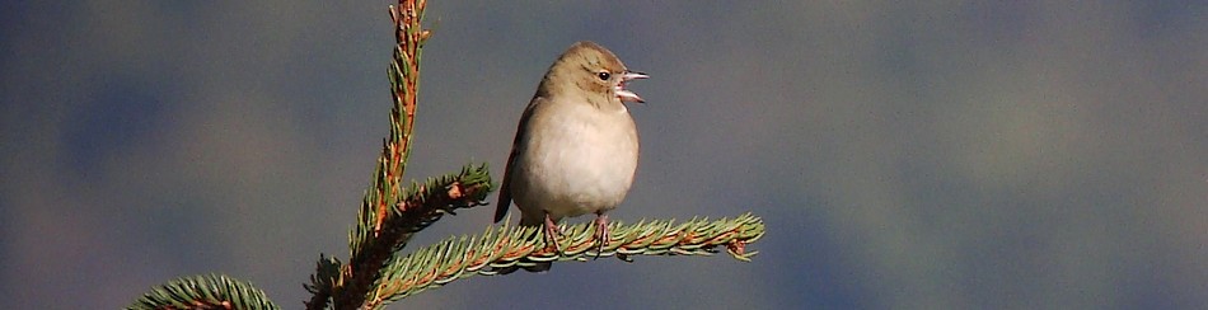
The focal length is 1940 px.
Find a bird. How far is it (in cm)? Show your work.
Position in the image: (574, 145)
Edge pixels: (533, 269), (604, 48)
Span in the image = sqrt((604 - 533)^2 + (269 - 48)^2) = 232 px
Actual span: about 11.8 cm
Depth = focal length * actual span / span in the image = 1940 * 11.8 / 232 = 98.7 cm
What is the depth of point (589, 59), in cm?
103.8
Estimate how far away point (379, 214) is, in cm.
67.5
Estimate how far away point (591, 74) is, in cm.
104.1
